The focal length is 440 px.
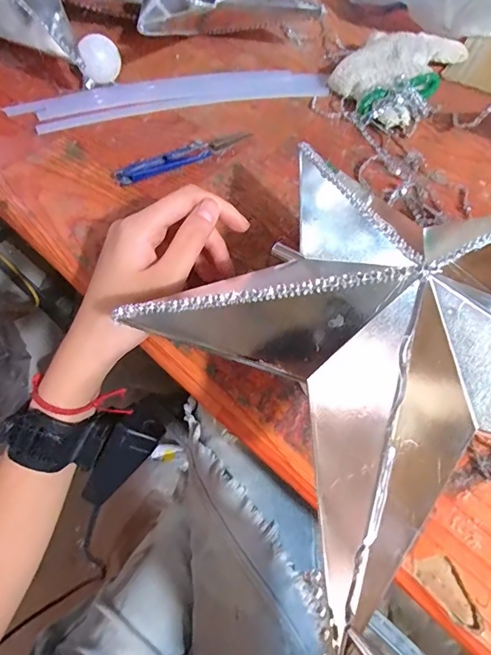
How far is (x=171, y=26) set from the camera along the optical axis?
420 millimetres

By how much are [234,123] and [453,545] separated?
14.04 inches

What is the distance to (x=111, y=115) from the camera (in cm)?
40.0

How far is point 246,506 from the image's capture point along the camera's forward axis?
0.342m

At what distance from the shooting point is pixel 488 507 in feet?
0.768

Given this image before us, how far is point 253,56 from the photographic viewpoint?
0.443 metres

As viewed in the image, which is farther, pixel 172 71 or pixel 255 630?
pixel 172 71

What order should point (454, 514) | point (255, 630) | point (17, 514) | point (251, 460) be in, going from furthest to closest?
point (251, 460)
point (255, 630)
point (17, 514)
point (454, 514)

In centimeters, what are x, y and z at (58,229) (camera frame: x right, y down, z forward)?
(-14.4, -7.5, 33.6)

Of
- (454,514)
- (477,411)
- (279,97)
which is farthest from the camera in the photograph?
(279,97)

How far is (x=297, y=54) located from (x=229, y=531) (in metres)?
0.455

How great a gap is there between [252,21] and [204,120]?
14.1cm

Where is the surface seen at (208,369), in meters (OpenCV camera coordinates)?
(-0.024, 0.026, 0.276)

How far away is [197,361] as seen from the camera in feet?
0.919

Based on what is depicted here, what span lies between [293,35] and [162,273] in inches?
14.07

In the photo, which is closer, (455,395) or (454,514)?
(455,395)

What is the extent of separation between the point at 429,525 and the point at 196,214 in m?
0.213

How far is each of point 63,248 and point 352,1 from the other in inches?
15.88

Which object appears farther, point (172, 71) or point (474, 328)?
point (172, 71)

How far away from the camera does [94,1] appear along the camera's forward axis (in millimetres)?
440

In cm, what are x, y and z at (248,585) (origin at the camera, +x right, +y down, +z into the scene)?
(0.2, 19.0, 32.3)

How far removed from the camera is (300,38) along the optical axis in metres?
0.460

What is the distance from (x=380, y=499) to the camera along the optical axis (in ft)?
0.505
